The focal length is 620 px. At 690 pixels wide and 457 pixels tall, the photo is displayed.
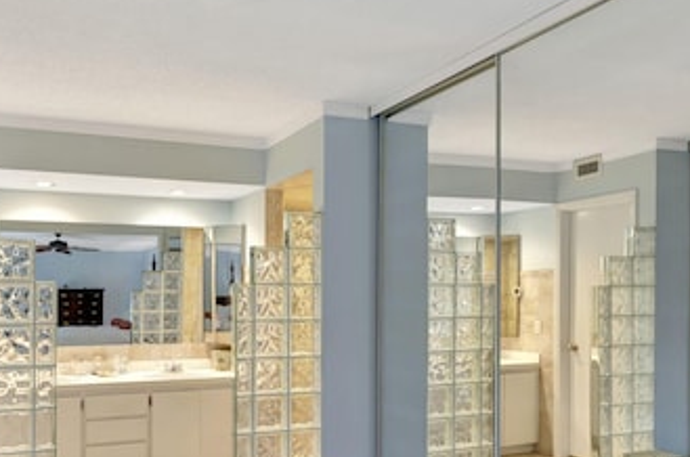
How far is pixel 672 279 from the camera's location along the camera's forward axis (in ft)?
7.76

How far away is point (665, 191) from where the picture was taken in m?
2.40

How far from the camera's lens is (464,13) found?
8.95 feet

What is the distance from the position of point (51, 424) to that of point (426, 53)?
2.61 metres

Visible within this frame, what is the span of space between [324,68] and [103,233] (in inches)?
90.0

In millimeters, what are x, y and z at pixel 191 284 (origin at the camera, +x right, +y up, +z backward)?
(-1223, -443, -4793)

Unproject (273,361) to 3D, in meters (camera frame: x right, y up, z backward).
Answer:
(-0.43, -0.79, -3.62)

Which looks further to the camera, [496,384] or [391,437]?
[391,437]

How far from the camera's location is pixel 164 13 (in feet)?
8.19

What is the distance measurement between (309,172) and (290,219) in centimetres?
37

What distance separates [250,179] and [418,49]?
178 centimetres

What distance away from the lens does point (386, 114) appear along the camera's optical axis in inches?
152

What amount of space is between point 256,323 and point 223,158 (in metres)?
1.36

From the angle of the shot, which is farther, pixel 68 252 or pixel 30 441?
pixel 68 252

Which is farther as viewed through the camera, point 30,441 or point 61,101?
point 61,101

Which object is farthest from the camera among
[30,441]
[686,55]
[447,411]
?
[447,411]

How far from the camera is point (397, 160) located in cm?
378

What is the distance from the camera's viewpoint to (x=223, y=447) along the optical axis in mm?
4315

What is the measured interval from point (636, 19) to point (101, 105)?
2.66m

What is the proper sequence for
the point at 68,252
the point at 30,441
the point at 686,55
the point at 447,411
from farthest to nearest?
the point at 68,252 > the point at 447,411 > the point at 30,441 > the point at 686,55

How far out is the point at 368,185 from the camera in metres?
3.87

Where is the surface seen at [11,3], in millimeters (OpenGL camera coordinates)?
(-1293, 874, -2308)

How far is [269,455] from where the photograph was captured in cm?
355
